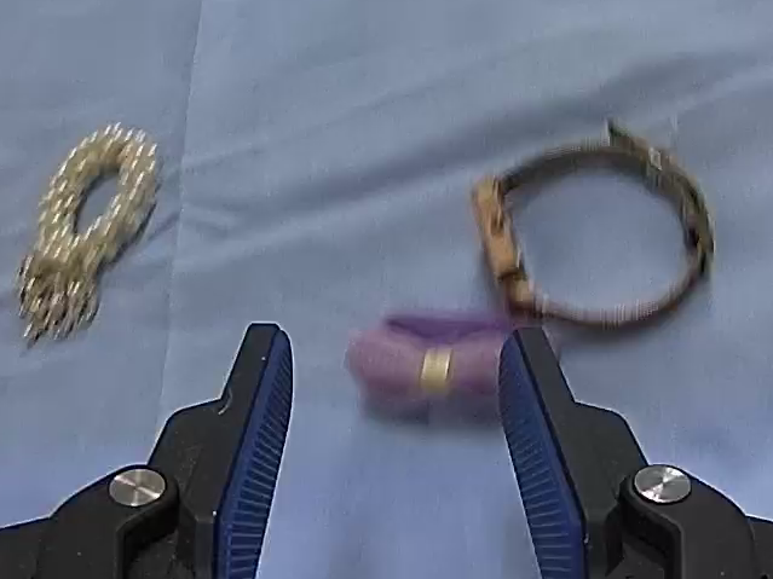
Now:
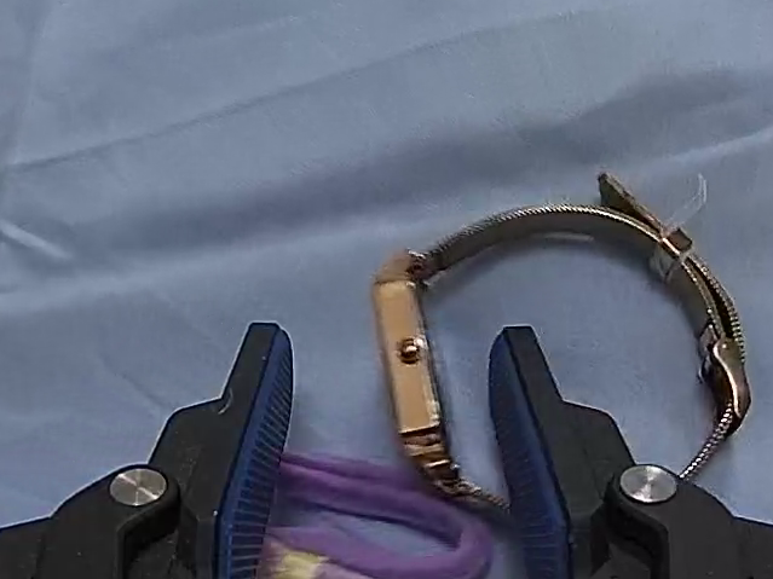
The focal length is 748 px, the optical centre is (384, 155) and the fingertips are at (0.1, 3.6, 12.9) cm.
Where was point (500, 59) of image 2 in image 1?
[538, 62]
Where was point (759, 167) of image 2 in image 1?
[717, 108]
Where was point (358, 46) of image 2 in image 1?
[440, 62]
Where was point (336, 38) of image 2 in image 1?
[423, 58]
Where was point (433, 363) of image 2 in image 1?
[510, 250]
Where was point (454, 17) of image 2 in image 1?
[504, 38]
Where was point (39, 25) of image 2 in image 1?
[191, 68]
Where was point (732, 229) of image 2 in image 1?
[700, 147]
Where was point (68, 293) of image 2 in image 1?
[242, 246]
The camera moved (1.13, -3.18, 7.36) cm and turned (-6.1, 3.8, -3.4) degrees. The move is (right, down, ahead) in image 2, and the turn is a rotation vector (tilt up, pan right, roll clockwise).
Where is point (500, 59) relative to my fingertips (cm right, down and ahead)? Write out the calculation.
Same point in image 1: (538, 62)
Lens distortion: small
Corrected for the turn = (538, 62) rotated by (6.1, -3.8, 3.4) degrees = (497, -11)
Parallax in y = -11 − 59 = -70 px
Pixels from centre = -11 − 155 = -166 px
Depth = (focal length × move down − pixels from centre × move ahead) / parallax = (748 × (-3.18) − (-166) × 7.36) / (-70) = (-2378.64 − (-1221.76)) / (-70) = -1156.88 / (-70) = 16.5 cm
Right of the camera = (x − centre x) × depth / focal length = (500 − 384) × 16.5 / 748 = 2.6 cm
Down from the camera = (y − centre y) × depth / focal length = (59 − 155) × 16.5 / 748 = -2.1 cm
From the fingertips = (right, down, depth) − fingertips = (2.6, -2.1, 16.5) − (0.1, 3.6, 12.9) = (2.5, -5.7, 3.6) cm
Between the fingers? no
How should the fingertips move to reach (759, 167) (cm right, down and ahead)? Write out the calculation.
Same point in image 1: (717, 108)
Lens distortion: large, but it has little effect on this depth
Corrected for the turn = (717, 108) rotated by (6.1, -3.8, 3.4) degrees = (667, 48)
Parallax in y = 48 − 167 = -119 px
Pixels from centre = 48 − 155 = -107 px
Depth = (focal length × move down − pixels from centre × move ahead) / parallax = (748 × (-3.18) − (-107) × 7.36) / (-119) = (-2378.64 − (-787.52)) / (-119) = -1591.12 / (-119) = 13.4 cm
Right of the camera ≈ 7.4 cm
Down from the camera ≈ 0.2 cm
From the fingertips = (right, down, depth) − fingertips = (7.4, 0.2, 13.4) − (0.1, 3.6, 12.9) = (7.3, -3.4, 0.5) cm
Between the fingers? no
